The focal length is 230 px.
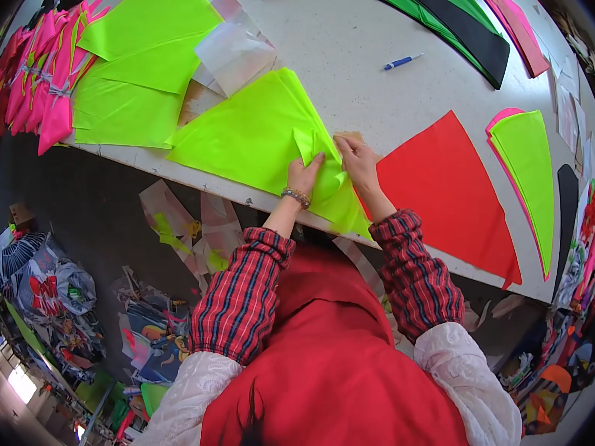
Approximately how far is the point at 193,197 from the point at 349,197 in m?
1.046

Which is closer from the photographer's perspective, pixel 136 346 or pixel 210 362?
pixel 210 362

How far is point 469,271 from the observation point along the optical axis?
0.592m

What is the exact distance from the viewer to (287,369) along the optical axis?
7.86 inches

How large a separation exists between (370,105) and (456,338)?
18.57 inches

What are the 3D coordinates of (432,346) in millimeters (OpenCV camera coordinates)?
(176, 162, 230)

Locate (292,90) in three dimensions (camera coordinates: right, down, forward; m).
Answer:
(-0.010, -0.282, 0.432)

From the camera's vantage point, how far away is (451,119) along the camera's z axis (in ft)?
1.465

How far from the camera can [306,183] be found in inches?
16.68

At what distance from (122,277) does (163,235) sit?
67.7 centimetres

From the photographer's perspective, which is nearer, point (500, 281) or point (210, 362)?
point (210, 362)

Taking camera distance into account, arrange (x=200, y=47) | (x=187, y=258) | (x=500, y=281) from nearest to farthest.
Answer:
(x=200, y=47) < (x=500, y=281) < (x=187, y=258)

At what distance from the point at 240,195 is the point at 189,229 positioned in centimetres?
97.0

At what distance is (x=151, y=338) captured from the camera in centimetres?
140.5

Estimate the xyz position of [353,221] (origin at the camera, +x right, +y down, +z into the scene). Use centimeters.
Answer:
(13.0, -0.4, 52.5)

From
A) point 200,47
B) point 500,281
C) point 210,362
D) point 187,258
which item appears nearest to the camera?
point 210,362

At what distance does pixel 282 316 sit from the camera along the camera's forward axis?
41.0cm

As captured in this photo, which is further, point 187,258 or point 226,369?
point 187,258

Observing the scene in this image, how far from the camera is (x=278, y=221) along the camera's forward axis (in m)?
0.395

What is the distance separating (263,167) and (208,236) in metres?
0.982

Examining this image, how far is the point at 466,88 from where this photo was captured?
415 millimetres

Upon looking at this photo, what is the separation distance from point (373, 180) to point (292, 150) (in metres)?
0.184

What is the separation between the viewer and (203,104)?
0.434 meters
